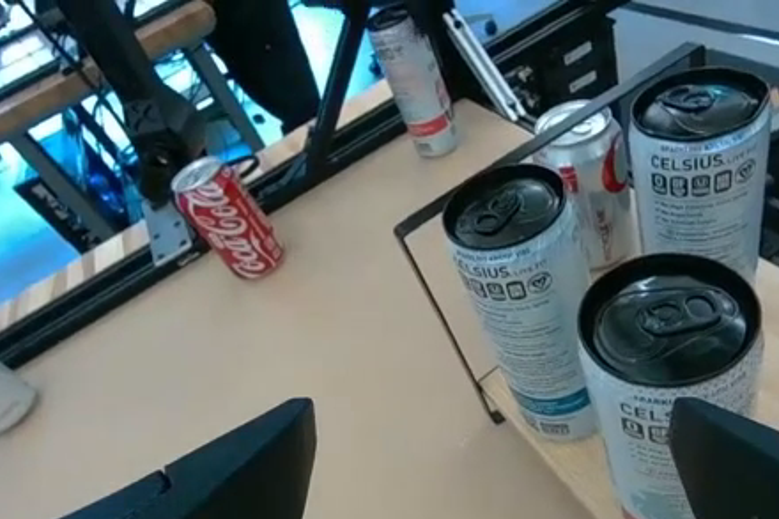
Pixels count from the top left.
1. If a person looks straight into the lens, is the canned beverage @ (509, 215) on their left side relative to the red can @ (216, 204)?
Yes.
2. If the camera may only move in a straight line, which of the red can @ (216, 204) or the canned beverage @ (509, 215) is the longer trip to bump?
The red can.
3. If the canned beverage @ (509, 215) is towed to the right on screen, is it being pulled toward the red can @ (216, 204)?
No.
